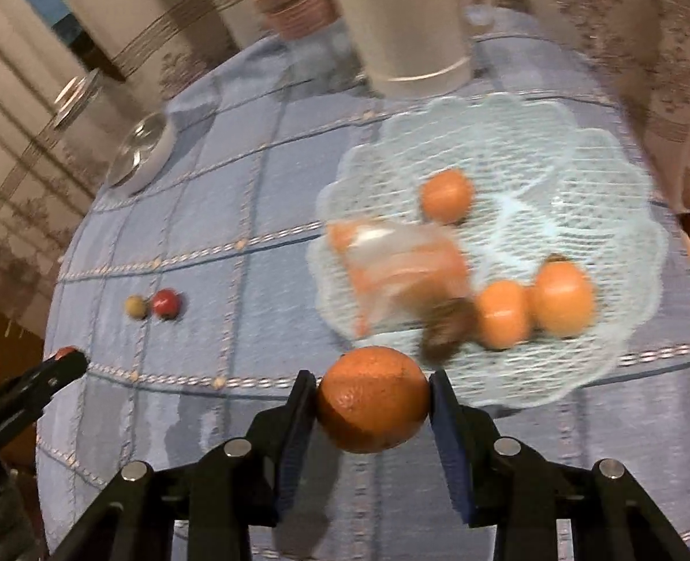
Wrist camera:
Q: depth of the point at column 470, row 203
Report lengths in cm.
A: 23.0 cm
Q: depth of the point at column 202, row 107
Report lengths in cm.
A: 49.6 cm
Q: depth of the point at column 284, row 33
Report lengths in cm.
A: 30.6 cm
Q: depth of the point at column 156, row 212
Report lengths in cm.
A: 41.9 cm
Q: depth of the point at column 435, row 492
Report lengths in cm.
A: 18.0 cm
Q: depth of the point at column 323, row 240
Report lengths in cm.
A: 22.5 cm
